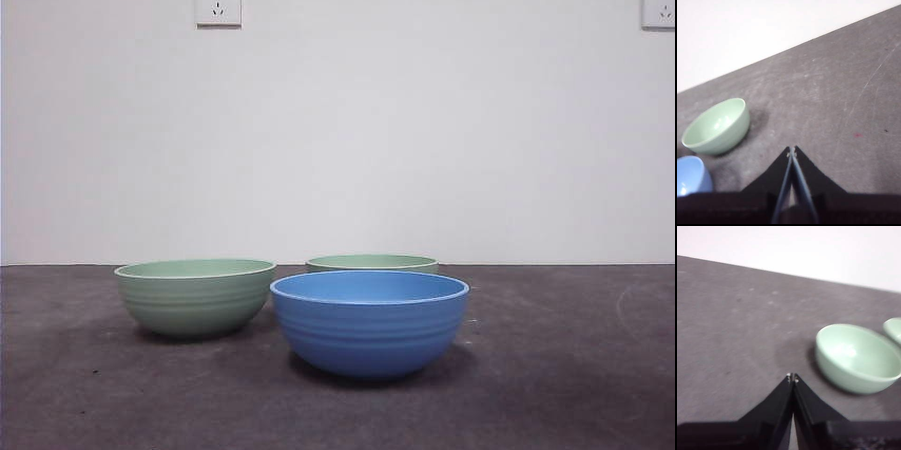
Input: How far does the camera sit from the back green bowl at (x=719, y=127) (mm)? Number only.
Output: 467
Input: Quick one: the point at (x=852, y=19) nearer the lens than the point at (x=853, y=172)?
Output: no
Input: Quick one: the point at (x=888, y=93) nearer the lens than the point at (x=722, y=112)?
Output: yes
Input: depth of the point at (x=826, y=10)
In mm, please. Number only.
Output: 665
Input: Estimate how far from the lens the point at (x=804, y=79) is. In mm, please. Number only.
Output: 513
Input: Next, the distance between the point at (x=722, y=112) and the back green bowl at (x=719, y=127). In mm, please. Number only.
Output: 34
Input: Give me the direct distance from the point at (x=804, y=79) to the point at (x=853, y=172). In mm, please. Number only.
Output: 306
